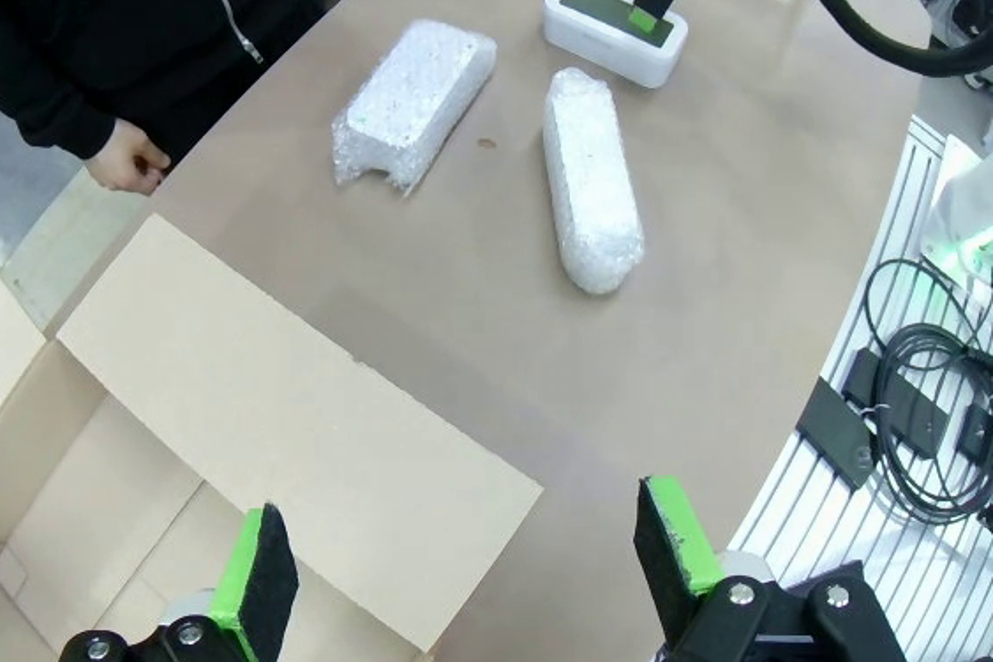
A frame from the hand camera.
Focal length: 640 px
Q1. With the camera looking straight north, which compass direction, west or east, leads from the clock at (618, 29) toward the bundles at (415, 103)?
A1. West

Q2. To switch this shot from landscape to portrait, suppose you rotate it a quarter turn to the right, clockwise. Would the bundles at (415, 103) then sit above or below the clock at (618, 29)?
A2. Above

